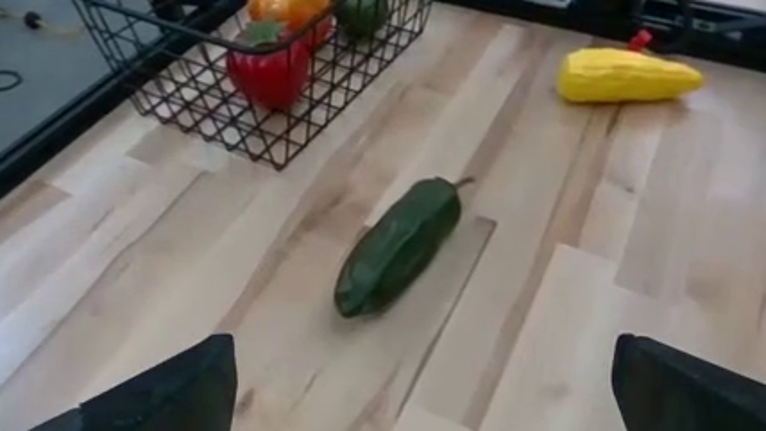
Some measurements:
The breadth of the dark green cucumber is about 4.3 centimeters.
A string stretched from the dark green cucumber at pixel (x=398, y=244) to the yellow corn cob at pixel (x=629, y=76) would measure 26.7 centimeters.
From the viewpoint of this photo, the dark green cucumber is 37.1 centimeters away.
